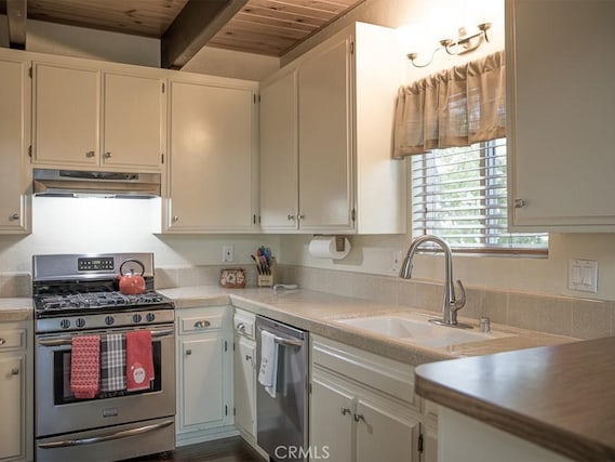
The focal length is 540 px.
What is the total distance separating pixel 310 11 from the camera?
325 cm

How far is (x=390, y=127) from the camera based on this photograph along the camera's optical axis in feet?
8.88

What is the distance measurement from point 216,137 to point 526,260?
2211mm

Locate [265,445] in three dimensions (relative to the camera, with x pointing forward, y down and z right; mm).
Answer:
(2844, 1119, -220)

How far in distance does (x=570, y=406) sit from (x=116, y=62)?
3.46 metres

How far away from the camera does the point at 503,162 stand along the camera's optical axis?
2.24 metres

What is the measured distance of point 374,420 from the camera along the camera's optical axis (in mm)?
1967

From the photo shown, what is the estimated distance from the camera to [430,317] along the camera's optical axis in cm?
239

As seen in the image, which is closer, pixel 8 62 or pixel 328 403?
pixel 328 403

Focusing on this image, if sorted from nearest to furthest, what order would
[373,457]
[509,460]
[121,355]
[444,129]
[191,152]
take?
[509,460] < [373,457] < [444,129] < [121,355] < [191,152]

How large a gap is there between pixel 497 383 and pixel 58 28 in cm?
346

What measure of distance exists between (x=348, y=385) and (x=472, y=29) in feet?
5.11

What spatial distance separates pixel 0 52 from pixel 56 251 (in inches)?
46.7

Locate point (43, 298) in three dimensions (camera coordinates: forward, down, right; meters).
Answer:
(3.16, 0.39, -1.53)

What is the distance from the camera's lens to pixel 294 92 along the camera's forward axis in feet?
10.5

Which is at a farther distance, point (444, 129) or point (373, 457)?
point (444, 129)

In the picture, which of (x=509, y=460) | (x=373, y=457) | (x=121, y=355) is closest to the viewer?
(x=509, y=460)

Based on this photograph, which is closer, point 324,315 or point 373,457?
point 373,457

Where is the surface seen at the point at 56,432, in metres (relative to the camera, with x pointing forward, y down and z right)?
(2.79, 1.03, -1.28)

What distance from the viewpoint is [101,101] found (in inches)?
127

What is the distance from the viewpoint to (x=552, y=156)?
1641 mm

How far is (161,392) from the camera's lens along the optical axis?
9.96 feet

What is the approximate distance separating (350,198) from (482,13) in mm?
1002
